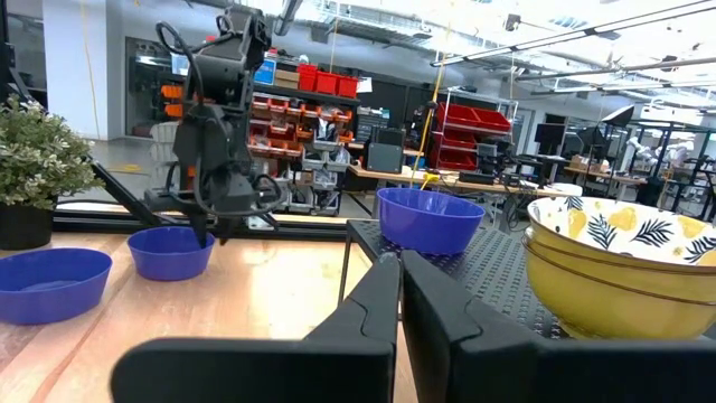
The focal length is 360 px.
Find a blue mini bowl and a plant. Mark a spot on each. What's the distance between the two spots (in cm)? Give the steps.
Blue mini bowl: at (170, 256), depth ≈ 49.7 cm
Plant: at (46, 169), depth ≈ 48.6 cm
Offset across the image ≈ 20.3 cm
Depth offset = 49.7 - 48.6 = 1.1 cm
Distance = √(offset across the image² + depth offset²) = √(20.3² + 1.1²) = 20.3 cm
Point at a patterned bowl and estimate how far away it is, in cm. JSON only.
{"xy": [618, 233], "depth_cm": 27.2}
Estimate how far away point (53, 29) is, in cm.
420.4
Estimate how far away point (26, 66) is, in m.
4.21
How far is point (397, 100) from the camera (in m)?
4.73
